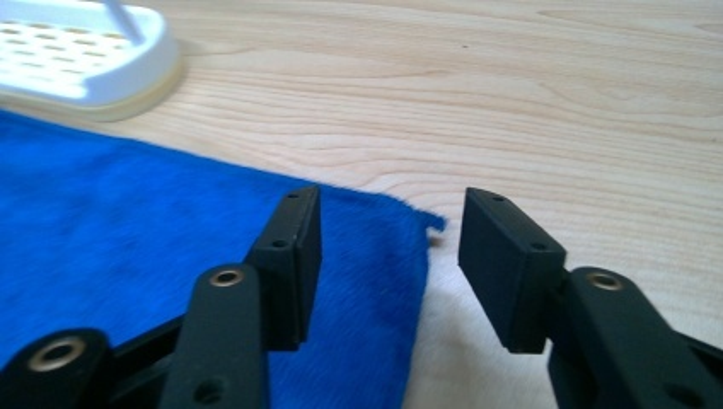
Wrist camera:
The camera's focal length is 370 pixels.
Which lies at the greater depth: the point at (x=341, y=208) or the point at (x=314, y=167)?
the point at (x=314, y=167)
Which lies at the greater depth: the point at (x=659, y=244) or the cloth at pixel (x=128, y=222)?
the cloth at pixel (x=128, y=222)
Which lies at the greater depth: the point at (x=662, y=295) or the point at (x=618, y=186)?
the point at (x=618, y=186)
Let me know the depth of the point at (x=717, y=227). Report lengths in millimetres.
128 millimeters
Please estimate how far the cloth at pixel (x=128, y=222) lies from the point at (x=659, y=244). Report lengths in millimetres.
200 millimeters
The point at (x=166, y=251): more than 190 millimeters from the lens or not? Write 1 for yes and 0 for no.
0
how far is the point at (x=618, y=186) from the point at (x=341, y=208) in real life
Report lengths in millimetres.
106 millimeters
